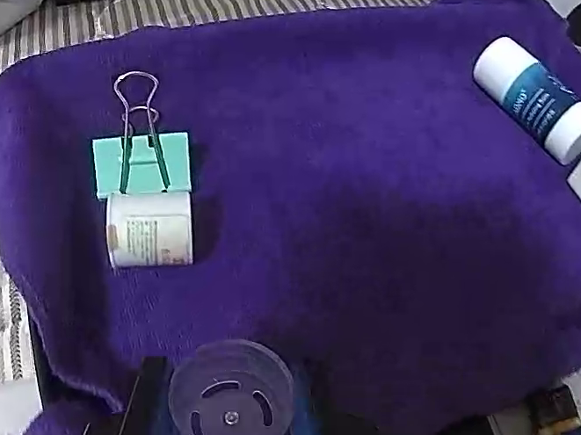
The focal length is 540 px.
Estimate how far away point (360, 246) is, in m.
0.23
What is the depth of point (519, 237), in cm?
23.2
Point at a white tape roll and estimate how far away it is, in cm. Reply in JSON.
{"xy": [148, 229], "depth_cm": 19.5}
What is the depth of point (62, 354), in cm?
16.4
